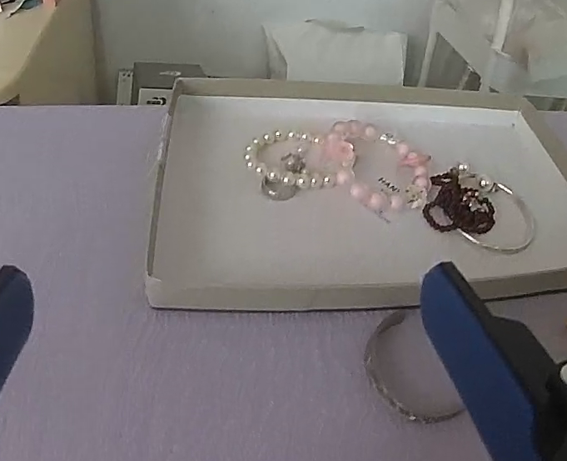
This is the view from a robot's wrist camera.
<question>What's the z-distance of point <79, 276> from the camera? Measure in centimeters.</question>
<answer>approximately 26.0 cm</answer>
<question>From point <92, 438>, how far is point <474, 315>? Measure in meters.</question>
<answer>approximately 0.177 m</answer>
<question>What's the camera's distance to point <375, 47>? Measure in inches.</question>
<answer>approximately 32.7 in</answer>
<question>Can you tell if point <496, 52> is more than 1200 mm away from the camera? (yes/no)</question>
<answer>no</answer>
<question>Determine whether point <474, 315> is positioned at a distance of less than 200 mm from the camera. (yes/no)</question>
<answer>yes</answer>
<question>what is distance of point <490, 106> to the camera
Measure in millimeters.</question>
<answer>approximately 402 mm</answer>
